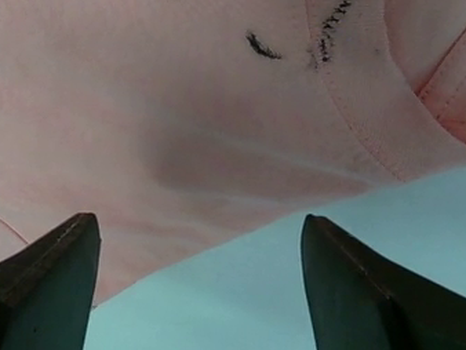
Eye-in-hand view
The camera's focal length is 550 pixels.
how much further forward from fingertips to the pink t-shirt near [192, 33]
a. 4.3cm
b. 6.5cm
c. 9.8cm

a.

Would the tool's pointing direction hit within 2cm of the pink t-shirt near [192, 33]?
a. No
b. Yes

a.

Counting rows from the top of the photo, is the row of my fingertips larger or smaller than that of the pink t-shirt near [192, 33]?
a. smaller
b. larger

b.

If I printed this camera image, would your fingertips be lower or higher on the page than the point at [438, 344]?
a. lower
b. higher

b.

